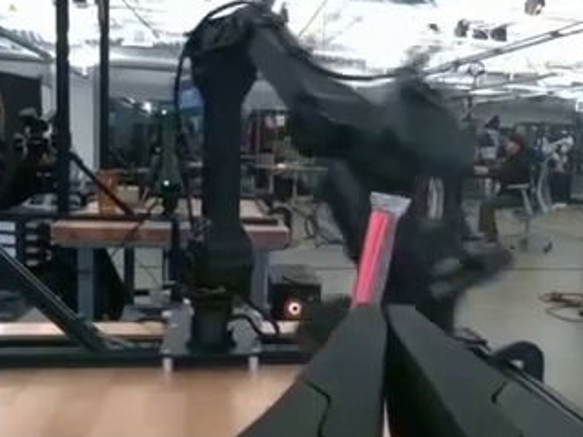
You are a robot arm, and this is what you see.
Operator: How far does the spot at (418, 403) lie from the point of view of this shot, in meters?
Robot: 0.080
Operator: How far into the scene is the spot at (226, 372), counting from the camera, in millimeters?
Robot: 753
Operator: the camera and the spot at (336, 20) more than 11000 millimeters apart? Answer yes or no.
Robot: No
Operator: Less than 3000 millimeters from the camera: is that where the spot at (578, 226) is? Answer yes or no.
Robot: No
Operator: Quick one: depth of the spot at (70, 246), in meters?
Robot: 1.733
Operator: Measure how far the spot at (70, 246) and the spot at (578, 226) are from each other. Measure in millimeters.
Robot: 4522
